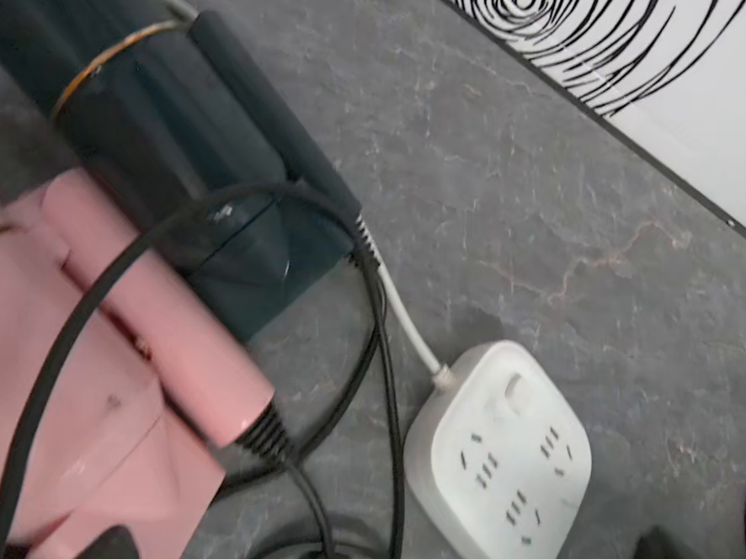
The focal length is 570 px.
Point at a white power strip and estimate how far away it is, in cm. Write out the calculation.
Position in the image: (498, 453)
Opposite edges: (444, 391), (563, 540)
Span in pixels = sqrt((563 - 444)^2 + (540 - 391)^2) = 191 px
Physical span ≈ 10.1 cm
Distance from the camera = focal length * physical span / span in pixels = 570 * 10.1 / 191 = 30.1 cm
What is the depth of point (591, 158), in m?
0.469
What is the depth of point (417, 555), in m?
0.291
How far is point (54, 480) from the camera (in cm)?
17.2
